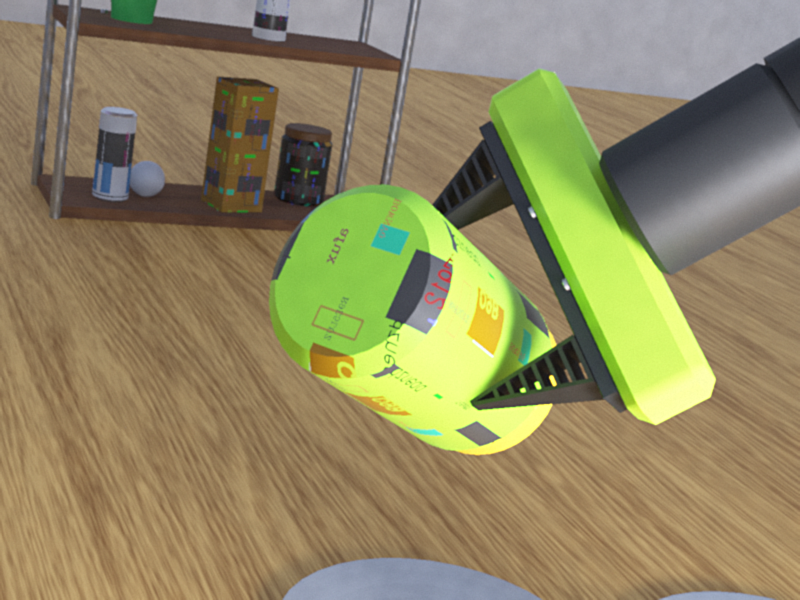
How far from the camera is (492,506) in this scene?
4.111 ft

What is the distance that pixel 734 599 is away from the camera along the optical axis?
1.112m

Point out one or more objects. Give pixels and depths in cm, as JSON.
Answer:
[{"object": "jar", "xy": [406, 317], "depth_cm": 45.7}]

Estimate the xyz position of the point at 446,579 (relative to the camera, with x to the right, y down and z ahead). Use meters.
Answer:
(0.037, 0.223, 1.076)

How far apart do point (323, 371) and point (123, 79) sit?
2817 millimetres

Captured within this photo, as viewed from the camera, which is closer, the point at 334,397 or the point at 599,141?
the point at 334,397

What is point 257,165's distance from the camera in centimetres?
206.4

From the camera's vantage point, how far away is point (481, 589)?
107.0cm

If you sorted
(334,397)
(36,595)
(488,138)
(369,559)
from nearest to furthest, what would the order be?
(488,138)
(36,595)
(369,559)
(334,397)

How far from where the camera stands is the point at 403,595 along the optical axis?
3.453 ft

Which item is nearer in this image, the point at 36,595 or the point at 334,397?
the point at 36,595

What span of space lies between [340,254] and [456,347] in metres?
0.053

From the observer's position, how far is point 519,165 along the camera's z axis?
520mm

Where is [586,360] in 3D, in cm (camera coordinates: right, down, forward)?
(6.6, 2.2, 48.0)

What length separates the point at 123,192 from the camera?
2.006 meters

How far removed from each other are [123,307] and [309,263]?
1.171m

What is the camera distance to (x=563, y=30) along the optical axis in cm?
444.9

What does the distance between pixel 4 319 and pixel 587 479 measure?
0.668 m
